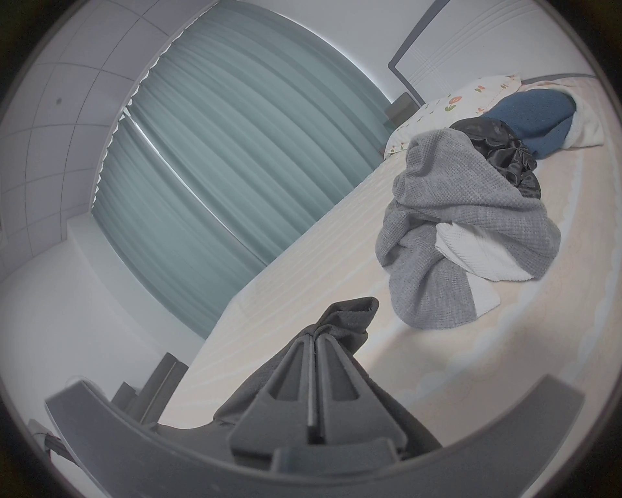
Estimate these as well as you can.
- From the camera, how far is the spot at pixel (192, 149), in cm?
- Looks like 110.9 centimeters.
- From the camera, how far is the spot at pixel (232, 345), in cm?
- Looks like 48.0 centimeters.
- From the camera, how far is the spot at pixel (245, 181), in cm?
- Looks like 122.0 centimeters.
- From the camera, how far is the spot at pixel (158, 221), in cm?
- Looks like 133.7 centimeters.
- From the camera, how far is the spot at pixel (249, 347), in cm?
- Looks like 38.6 centimeters.
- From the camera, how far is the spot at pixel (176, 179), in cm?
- Looks like 119.5 centimeters.
